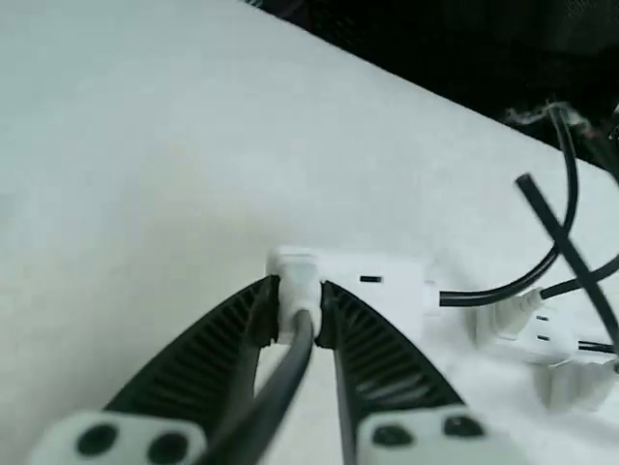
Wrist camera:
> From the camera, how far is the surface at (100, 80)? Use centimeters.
About 35.8 cm from the camera.
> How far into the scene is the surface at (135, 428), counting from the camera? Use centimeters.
Looks like 7.3 cm.
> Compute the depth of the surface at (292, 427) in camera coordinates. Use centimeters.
Approximately 23.4 cm.
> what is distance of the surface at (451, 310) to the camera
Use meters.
Close to 0.273 m.
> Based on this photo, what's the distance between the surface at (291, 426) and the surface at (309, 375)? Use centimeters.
Roughly 2.8 cm in a straight line.
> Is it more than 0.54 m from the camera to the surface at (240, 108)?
no
